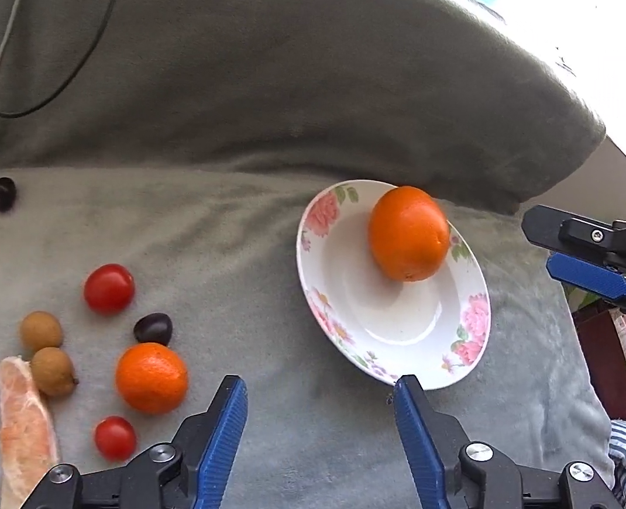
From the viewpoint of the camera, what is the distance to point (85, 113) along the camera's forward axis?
234 millimetres

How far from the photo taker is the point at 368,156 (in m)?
0.343

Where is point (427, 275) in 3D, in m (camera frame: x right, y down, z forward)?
(0.088, 0.015, 0.267)

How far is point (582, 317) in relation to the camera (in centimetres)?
67.7

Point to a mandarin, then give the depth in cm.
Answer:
(151, 377), 16.2 cm

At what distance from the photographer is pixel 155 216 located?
0.801 feet

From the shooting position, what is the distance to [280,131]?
30.4 cm

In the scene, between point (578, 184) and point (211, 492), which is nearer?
point (211, 492)

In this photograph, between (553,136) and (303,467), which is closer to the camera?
(303,467)

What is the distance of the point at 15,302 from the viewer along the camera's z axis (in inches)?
6.84

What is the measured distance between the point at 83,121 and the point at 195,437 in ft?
0.901

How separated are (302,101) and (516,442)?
35.7cm

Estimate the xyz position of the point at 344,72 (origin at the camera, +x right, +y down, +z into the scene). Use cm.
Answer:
(2.4, -14.6, 26.1)

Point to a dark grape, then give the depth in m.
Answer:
(154, 327), 0.192 m

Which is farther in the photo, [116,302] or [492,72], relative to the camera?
[492,72]

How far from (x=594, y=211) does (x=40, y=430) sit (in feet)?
2.776

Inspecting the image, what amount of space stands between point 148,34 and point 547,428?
1.614 ft

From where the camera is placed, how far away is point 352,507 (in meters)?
0.188

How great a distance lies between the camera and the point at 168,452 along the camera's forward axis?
0.239 feet

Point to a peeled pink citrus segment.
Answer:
(25,437)

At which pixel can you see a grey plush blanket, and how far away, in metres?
(328,487), 0.193 metres
